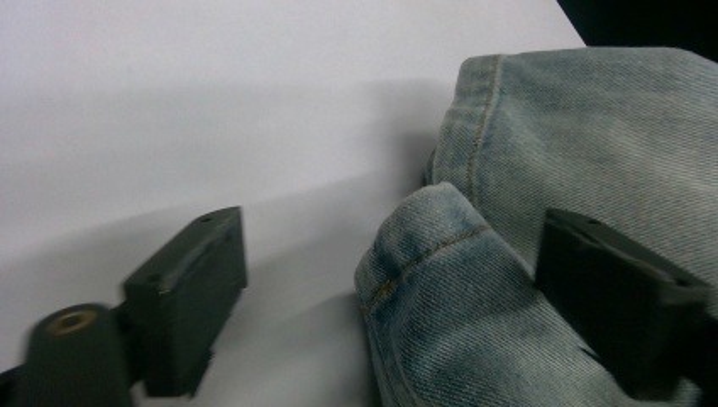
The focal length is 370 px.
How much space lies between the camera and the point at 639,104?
0.408 feet

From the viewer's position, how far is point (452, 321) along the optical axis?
9.6cm

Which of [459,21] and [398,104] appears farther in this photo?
[459,21]

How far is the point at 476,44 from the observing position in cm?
27.8

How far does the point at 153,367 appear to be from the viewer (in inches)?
2.46

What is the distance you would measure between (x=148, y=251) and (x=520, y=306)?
0.108 m

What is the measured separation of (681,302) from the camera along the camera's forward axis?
2.35 inches

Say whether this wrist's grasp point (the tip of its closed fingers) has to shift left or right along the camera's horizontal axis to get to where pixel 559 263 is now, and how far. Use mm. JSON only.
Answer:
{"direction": "right", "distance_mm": 35}

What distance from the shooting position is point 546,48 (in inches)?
13.72

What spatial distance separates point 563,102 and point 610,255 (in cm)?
8.7

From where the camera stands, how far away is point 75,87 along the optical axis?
0.119 meters

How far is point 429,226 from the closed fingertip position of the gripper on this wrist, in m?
0.017

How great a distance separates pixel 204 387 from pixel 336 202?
0.263ft

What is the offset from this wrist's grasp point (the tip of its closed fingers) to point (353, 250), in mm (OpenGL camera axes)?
(-12, -11, -35)

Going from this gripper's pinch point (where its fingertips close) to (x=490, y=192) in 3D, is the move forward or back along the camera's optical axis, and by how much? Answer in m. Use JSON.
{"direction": "forward", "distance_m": 0.021}

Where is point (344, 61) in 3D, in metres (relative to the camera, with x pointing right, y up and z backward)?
(-0.008, 0.074, -0.192)

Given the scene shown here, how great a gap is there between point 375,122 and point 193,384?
144 millimetres

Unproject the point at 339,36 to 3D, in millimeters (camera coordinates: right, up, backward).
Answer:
(-11, 91, -199)

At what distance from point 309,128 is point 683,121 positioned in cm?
13.4

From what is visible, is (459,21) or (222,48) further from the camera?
(459,21)

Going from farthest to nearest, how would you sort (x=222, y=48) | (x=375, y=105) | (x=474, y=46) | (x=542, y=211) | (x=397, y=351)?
(x=474, y=46)
(x=375, y=105)
(x=222, y=48)
(x=542, y=211)
(x=397, y=351)

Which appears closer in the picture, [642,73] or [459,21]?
[642,73]

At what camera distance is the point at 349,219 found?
15.3 centimetres

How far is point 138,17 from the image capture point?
14.1 cm

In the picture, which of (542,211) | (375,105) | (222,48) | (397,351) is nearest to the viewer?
(397,351)

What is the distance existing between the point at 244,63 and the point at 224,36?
0.049 feet

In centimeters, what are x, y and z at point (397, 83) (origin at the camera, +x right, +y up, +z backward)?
(2.1, 6.8, -20.8)
